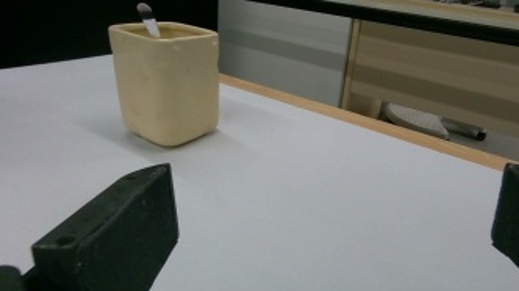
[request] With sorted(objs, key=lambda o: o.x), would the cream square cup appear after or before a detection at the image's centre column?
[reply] before
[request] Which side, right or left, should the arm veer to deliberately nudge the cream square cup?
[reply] left
